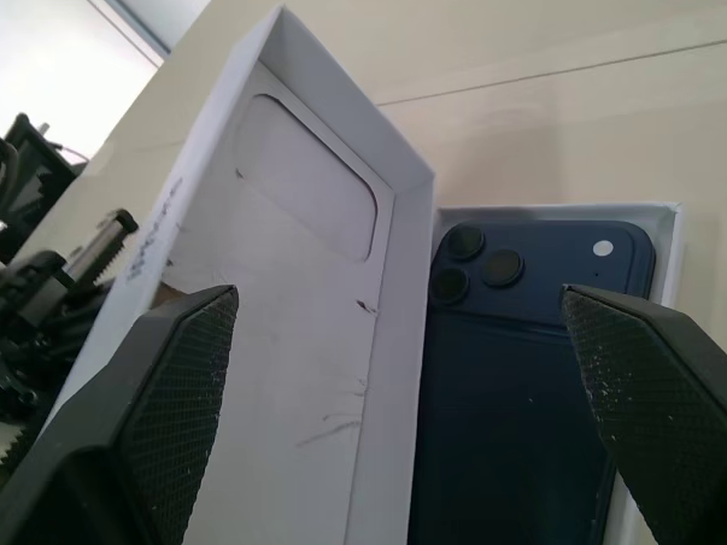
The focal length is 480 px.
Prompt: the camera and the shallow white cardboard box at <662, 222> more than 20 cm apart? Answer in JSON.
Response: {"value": false}

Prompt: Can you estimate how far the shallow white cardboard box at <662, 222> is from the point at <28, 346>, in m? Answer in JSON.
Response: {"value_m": 0.222}

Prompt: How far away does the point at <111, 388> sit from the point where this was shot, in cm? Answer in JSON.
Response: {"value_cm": 6.1}

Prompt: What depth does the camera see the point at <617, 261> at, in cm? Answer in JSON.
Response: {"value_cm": 15.1}

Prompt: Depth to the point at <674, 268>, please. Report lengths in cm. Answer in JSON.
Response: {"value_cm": 15.1}

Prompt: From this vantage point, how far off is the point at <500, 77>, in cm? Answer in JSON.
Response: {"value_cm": 26.4}

